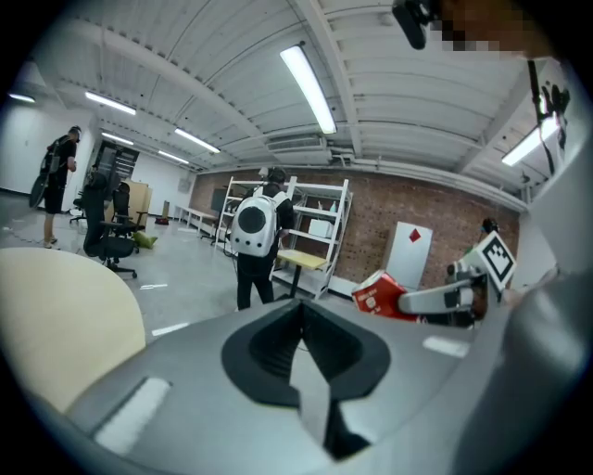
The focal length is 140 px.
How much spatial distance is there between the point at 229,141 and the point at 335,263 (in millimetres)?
3729

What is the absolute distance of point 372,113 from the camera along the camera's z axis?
1374mm

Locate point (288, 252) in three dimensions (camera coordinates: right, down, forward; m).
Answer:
(-0.115, 0.277, 1.836)

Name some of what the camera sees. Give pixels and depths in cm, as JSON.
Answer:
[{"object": "can", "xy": [379, 296], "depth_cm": 15.7}]

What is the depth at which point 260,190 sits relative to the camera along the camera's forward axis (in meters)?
1.143

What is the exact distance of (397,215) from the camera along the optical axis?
2.078 m

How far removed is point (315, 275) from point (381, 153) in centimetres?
258.6

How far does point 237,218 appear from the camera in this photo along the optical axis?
2.914 ft

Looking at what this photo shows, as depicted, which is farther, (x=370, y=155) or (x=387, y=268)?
(x=370, y=155)

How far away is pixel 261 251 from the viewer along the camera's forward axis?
2.979ft

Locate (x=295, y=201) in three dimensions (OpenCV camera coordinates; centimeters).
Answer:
(-4.6, -63.4, 288.4)

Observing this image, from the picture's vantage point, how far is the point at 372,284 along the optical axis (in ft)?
0.529

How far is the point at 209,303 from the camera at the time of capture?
1.291m

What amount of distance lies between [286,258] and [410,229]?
159.8 centimetres

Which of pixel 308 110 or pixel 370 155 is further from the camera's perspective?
pixel 370 155

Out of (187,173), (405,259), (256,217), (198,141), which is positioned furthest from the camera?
(187,173)

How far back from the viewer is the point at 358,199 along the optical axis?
240.6 cm

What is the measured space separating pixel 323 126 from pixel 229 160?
3485mm
